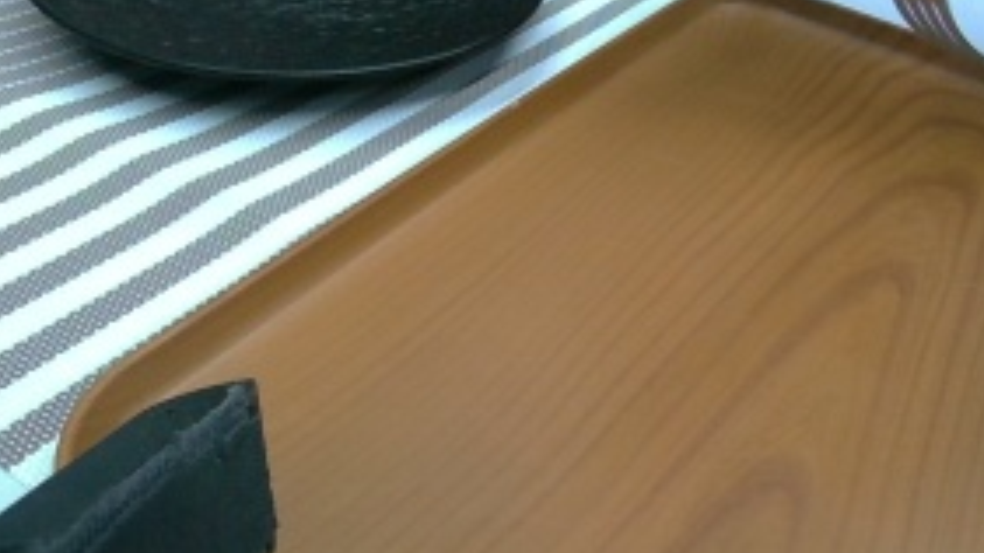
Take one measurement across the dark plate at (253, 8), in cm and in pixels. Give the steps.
True size ~ 18.1 cm
Edge pixels: (40, 8), (534, 8)
Size in pixels = 534 - 40 = 494 px
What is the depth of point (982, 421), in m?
0.211
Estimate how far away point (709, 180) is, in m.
0.275
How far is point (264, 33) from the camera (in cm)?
30.1
